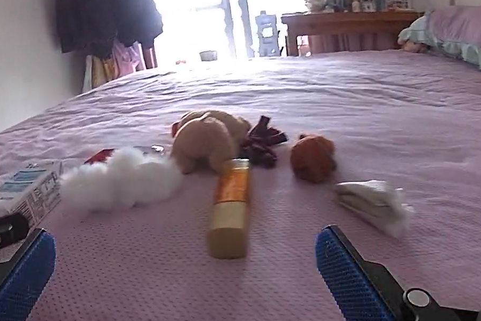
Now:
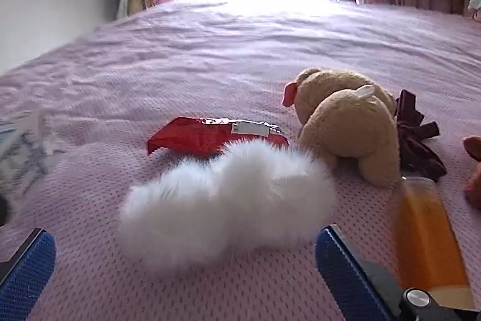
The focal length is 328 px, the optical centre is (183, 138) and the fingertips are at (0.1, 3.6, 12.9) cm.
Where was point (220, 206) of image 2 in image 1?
[108, 177]
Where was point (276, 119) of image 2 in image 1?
[165, 146]
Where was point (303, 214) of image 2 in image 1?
[158, 183]
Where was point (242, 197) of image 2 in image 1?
[120, 172]
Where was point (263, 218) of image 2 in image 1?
[132, 183]
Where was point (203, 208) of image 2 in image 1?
[99, 177]
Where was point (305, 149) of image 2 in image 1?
[171, 156]
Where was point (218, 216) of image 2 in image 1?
[107, 181]
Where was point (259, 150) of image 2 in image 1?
[130, 151]
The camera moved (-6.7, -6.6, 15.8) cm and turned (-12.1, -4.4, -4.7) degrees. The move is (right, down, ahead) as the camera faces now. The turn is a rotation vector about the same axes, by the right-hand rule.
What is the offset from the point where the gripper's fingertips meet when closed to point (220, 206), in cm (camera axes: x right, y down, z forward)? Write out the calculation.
In image 1: (108, 177)
Lens distortion: small
Corrected for the turn = (108, 177) rotated by (12.1, 4.4, 4.7) degrees = (134, 102)
Parallax in y = 102 - 206 = -104 px
Pixels from centre = 102 - 138 = -36 px
Depth = (focal length * move down - pixels from centre * move ahead) / parallax = (328 * (-6.6) - (-36) * 15.8) / (-104) = (-2164.8 - (-568.8)) / (-104) = -1596 / (-104) = 15.3 cm
Right of the camera = (x - centre x) * depth / focal length = (220 - 183) * 15.3 / 328 = 1.7 cm
Down from the camera = (y - centre y) * depth / focal length = (206 - 138) * 15.3 / 328 = 3.2 cm
Offset = (right, down, depth) - fingertips = (1.7, 3.2, 15.3) - (0.1, 3.6, 12.9) = (1.6, -0.4, 2.4) cm
Is that point where the fingertips would close? no
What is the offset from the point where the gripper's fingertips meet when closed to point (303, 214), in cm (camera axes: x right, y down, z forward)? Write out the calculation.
In image 1: (158, 183)
Lens distortion: too large to triangulate
Depth by eye: about 16.4 cm
Right of the camera: about 6.4 cm
Down from the camera: about 4.1 cm
Offset = (right, down, depth) - fingertips = (6.4, 4.1, 16.4) - (0.1, 3.6, 12.9) = (6.3, 0.5, 3.5) cm
Is that point where the fingertips would close? no
